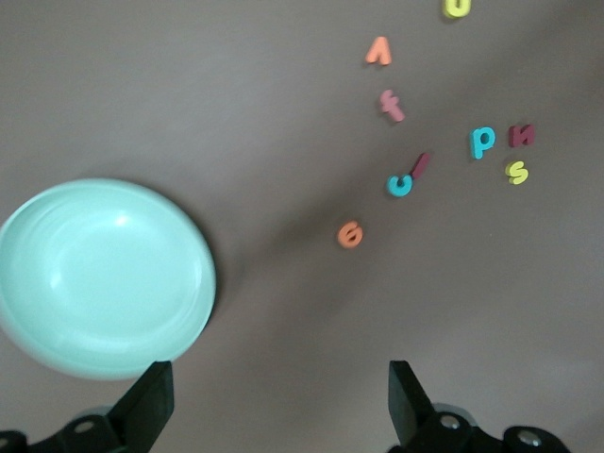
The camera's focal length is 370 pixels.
> Right or left: which way to slide the gripper toward the plate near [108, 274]?
[A] left
[B] right
A
> How far forward is the plate, measured from the fingertips along where the gripper points?
[A] 7.7 in
[B] 4.8 in
[C] 3.0 in
[D] 12.5 in
A
